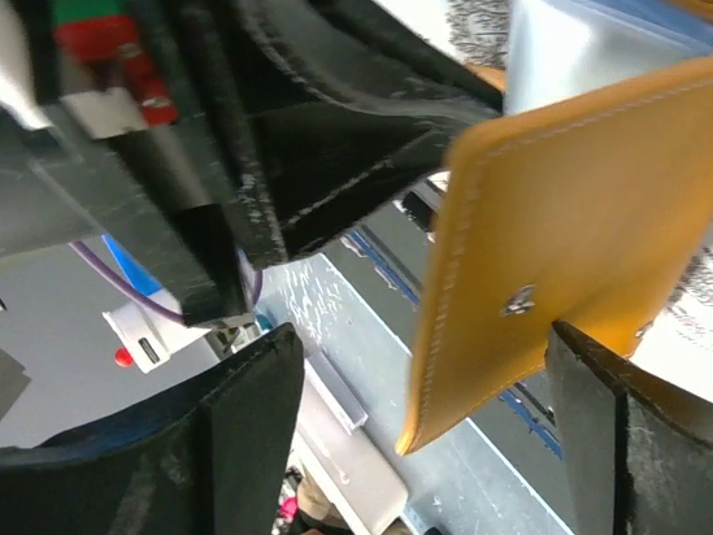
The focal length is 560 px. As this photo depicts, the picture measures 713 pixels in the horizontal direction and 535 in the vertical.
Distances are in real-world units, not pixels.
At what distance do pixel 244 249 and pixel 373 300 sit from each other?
240 millimetres

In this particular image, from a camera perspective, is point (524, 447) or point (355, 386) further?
point (355, 386)

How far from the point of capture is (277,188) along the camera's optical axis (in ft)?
0.46

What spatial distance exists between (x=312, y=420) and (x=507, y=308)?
1.820 ft

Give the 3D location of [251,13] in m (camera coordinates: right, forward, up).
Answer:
(-0.014, 0.079, 0.035)

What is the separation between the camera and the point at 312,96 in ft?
0.35

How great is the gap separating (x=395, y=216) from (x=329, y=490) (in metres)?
0.45

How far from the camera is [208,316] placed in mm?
141

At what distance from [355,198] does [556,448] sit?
18.9 cm

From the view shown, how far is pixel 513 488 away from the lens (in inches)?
13.59

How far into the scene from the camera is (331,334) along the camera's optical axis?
0.53 m

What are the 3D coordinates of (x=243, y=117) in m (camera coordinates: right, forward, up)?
(-0.019, 0.096, 0.025)

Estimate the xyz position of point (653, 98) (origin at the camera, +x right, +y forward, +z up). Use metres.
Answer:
(0.045, 0.080, 0.026)

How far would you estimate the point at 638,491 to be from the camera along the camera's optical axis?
8.3 cm

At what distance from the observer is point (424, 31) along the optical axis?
0.659 feet

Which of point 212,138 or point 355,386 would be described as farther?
point 355,386

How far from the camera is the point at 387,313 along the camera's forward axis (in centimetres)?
36.9

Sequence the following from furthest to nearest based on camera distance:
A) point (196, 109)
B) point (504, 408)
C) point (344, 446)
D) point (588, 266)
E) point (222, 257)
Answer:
point (344, 446) → point (504, 408) → point (222, 257) → point (588, 266) → point (196, 109)

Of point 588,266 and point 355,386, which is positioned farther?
point 355,386

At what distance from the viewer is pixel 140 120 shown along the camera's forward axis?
83 millimetres

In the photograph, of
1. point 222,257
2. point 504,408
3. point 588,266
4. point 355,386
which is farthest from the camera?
point 355,386

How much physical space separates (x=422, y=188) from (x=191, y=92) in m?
0.19

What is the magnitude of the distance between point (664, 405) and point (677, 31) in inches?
3.01
